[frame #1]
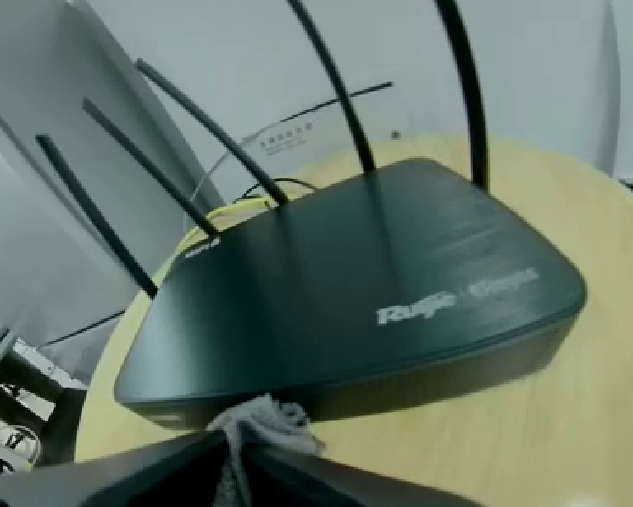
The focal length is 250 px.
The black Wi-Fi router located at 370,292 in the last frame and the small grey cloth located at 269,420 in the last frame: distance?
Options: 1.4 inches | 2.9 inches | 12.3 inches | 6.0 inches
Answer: 2.9 inches
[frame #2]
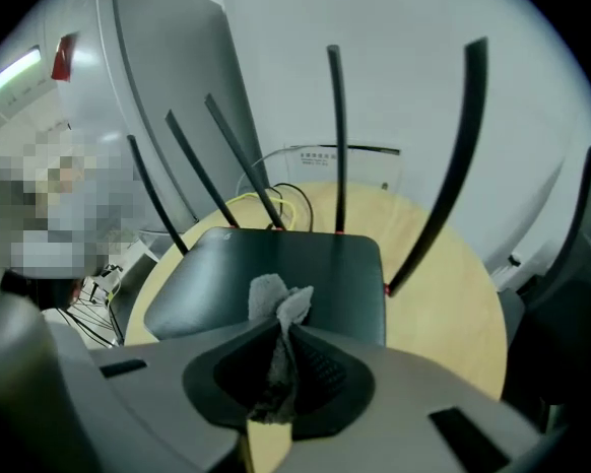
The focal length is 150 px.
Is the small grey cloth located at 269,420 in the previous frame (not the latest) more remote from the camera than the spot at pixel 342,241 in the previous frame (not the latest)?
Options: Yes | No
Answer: No
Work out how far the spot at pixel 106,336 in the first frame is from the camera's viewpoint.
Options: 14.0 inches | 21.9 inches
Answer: 14.0 inches
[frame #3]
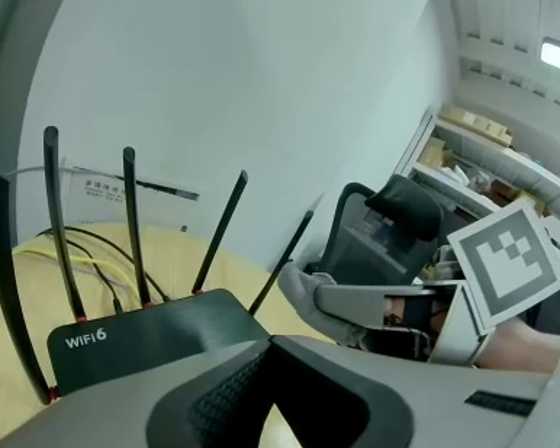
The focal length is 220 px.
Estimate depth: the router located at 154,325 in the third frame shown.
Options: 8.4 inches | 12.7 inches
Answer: 8.4 inches
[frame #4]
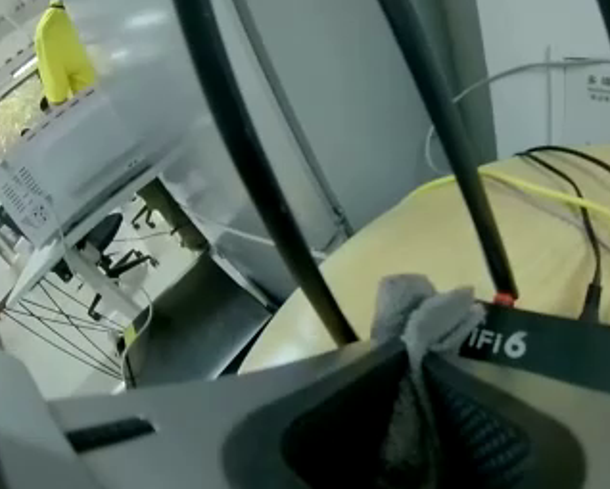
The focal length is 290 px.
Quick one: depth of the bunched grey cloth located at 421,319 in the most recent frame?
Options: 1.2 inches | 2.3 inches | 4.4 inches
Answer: 4.4 inches
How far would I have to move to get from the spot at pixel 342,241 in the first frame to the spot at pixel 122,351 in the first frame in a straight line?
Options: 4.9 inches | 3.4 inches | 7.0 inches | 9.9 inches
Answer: 9.9 inches
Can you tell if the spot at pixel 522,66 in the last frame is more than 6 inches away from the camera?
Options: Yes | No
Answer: Yes
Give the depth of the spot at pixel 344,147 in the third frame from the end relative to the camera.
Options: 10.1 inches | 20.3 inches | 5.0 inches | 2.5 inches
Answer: 5.0 inches
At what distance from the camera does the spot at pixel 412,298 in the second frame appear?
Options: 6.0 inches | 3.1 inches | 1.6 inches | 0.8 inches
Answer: 6.0 inches
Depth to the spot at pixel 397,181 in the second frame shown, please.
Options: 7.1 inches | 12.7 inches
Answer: 12.7 inches
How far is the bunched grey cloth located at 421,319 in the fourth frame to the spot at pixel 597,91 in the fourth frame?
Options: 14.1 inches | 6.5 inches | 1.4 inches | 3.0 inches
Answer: 14.1 inches
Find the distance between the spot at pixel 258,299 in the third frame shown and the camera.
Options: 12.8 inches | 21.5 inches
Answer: 12.8 inches
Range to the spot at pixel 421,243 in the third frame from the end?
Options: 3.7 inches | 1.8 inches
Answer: 3.7 inches
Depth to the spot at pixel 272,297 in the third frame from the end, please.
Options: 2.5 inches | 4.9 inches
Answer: 4.9 inches
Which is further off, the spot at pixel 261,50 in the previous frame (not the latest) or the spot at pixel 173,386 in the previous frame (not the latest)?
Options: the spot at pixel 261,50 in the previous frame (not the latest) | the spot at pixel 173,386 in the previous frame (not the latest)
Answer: the spot at pixel 261,50 in the previous frame (not the latest)
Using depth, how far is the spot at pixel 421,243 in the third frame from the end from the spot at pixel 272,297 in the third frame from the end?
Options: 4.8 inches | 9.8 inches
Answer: 4.8 inches
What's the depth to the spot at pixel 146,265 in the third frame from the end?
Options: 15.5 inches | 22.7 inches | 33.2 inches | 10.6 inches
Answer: 22.7 inches
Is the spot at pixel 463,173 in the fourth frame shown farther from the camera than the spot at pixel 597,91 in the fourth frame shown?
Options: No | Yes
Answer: No
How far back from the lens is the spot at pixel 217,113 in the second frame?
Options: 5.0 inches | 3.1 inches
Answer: 5.0 inches
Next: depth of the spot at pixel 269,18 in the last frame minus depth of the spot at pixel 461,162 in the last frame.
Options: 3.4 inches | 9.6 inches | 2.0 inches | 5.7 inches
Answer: 5.7 inches
